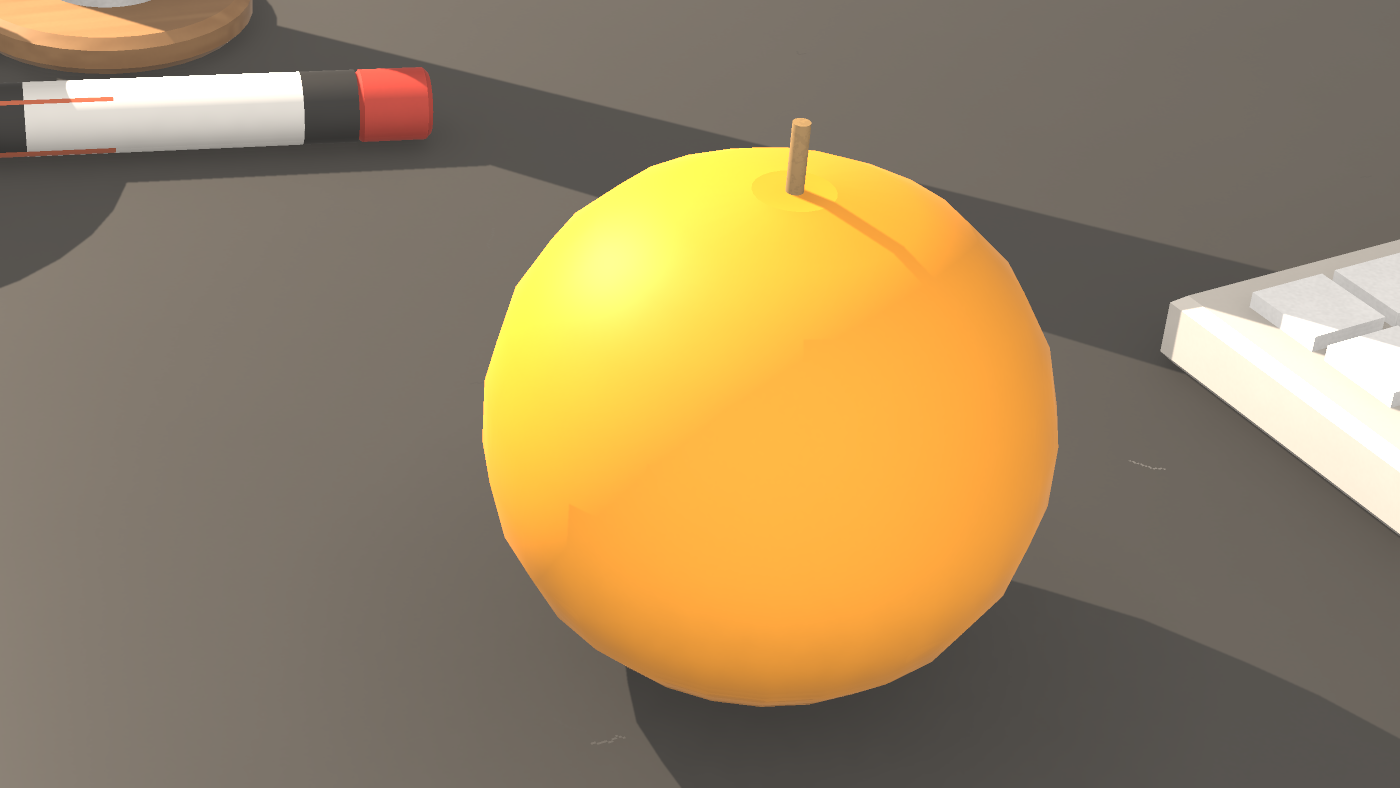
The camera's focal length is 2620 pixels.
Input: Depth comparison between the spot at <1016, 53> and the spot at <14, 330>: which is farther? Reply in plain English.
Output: the spot at <1016, 53>
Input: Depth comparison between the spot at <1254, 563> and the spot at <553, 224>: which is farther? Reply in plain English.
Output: the spot at <553, 224>
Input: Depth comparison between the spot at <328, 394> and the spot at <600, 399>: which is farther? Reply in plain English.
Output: the spot at <328, 394>
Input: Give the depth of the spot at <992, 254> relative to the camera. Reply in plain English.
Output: 35.8 centimetres.
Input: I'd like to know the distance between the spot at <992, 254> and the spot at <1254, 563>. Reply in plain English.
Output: roughly 8.6 centimetres
